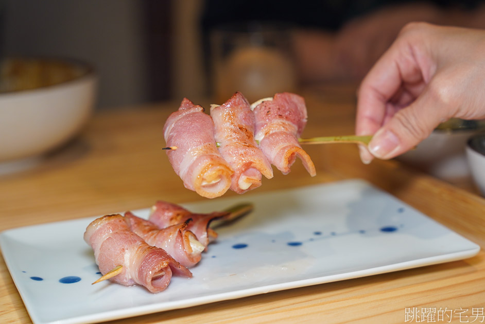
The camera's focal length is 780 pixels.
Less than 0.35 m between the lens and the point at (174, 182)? no
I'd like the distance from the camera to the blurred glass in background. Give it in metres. approximately 0.718 m
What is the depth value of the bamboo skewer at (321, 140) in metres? approximately 0.460 m
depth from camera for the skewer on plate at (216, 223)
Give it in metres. approximately 0.487 m
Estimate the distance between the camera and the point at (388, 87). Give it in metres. approximately 0.517 m
